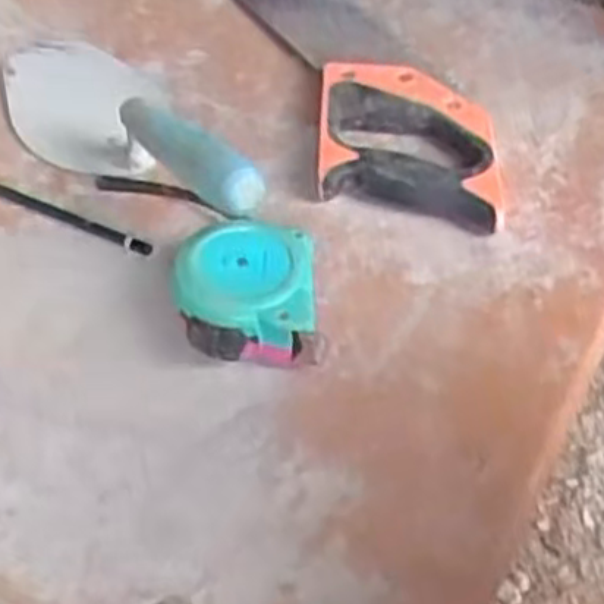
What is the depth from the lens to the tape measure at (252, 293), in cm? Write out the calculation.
Edges: (172, 292), (315, 292)
Real size across the line of sight ≈ 7.6 cm
Size in pixels = 315 - 172 = 143 px
Focal length ≈ 1080 px
Distance = focal length × real size / size in pixels = 1080 × 7.6 / 143 = 57.4 cm
